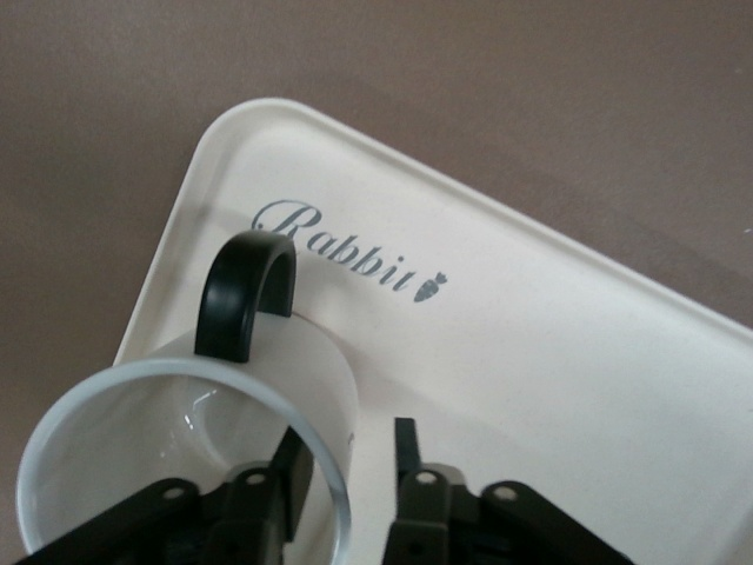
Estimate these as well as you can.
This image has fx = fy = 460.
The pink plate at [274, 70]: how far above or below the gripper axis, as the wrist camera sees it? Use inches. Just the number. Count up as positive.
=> no pink plate visible
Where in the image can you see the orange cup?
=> orange cup not visible
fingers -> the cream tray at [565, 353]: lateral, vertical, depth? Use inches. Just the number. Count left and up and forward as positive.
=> (-3.6, 1.2, 1.6)
